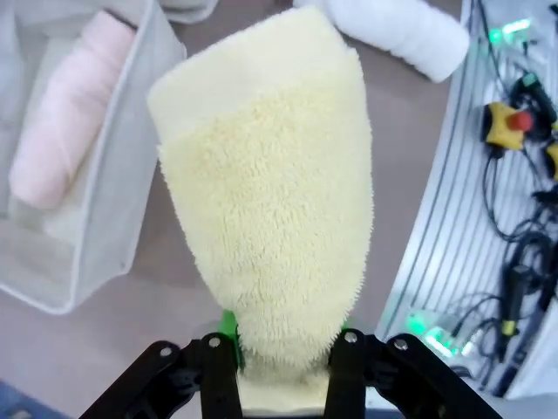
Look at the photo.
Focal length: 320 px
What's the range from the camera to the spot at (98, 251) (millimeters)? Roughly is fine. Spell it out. two hundred forty-three millimetres
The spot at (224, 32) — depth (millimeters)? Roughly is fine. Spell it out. three hundred twenty-seven millimetres
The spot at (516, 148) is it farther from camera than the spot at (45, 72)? yes
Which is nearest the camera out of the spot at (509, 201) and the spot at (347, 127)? the spot at (347, 127)
